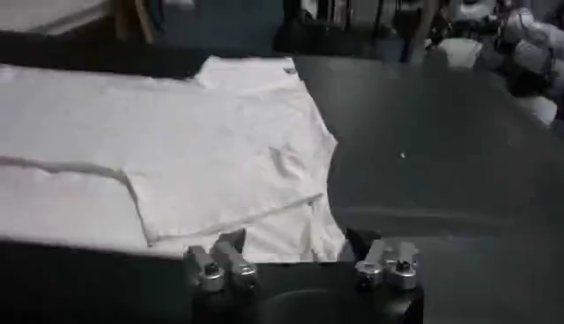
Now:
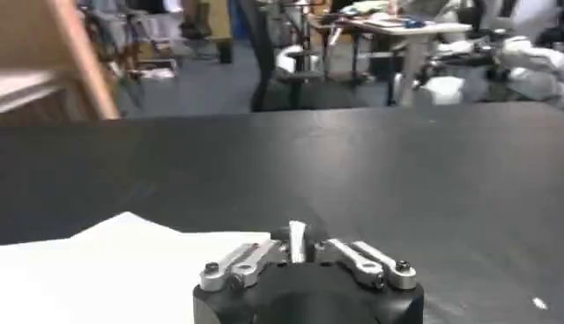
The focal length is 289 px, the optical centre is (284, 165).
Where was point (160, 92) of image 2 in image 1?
[182, 20]
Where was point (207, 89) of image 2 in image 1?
[228, 23]
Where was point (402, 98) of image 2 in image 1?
[412, 56]
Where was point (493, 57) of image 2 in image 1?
[497, 28]
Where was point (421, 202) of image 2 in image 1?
[372, 118]
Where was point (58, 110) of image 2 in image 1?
[109, 32]
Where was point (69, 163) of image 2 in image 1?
[161, 74]
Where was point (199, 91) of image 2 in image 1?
[220, 24]
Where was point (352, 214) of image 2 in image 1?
[332, 118]
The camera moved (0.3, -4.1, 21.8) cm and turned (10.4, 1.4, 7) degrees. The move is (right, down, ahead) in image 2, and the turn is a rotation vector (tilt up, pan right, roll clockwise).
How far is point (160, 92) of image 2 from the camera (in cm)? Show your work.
Same point in image 1: (182, 20)
Lens distortion: small
Corrected for the turn = (182, 20) rotated by (-10.4, -1.4, -7) degrees = (168, 92)
Parallax in x = 168 - 160 = 8 px, too small to triangulate
Depth ≈ 366.8 cm
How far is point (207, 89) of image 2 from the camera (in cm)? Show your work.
Same point in image 1: (228, 23)
Lens distortion: small
Corrected for the turn = (228, 23) rotated by (-10.4, -1.4, -7) degrees = (212, 90)
Parallax in x = 212 - 207 = 5 px, too small to triangulate
Depth ≈ 368.4 cm
